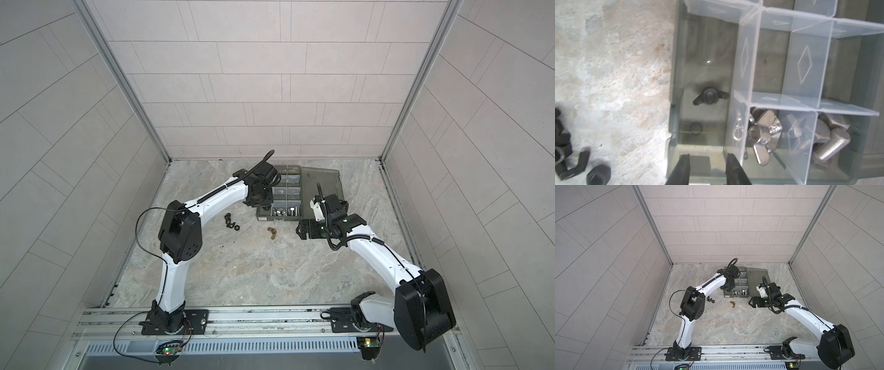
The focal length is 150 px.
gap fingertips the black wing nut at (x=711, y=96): 8 cm.
